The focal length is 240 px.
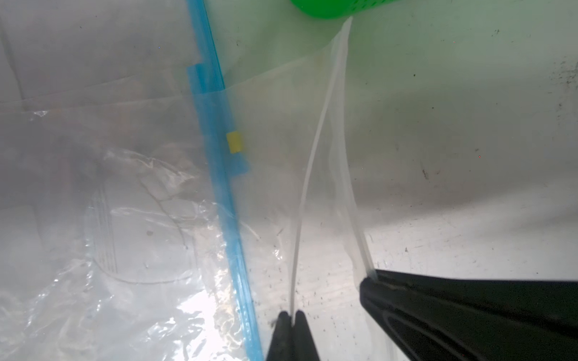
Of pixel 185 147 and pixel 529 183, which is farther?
pixel 529 183

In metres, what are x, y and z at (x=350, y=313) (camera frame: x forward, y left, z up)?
(0.189, -0.049, -0.099)

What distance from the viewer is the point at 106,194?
0.568 feet

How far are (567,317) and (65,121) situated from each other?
0.27m

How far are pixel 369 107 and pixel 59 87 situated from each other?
223 millimetres

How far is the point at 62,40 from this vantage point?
0.17m

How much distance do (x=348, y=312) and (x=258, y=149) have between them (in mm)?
138

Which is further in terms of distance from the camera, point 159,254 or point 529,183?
point 529,183

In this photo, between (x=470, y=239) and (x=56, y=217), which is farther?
(x=470, y=239)

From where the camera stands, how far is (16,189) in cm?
16.8

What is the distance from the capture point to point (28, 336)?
17.0 cm

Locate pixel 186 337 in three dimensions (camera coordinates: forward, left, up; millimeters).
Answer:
(179, 77, -111)

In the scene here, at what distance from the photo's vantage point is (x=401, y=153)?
19.0cm

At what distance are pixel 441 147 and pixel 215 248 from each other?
19.1 centimetres

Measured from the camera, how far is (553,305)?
0.221ft

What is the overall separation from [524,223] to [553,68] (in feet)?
0.40

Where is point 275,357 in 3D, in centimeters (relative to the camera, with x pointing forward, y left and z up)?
(7.0, 0.4, -4.9)

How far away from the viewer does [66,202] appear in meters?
0.17

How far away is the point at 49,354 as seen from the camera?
17.2cm

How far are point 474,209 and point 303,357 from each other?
19.5cm

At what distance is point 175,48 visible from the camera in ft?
0.58
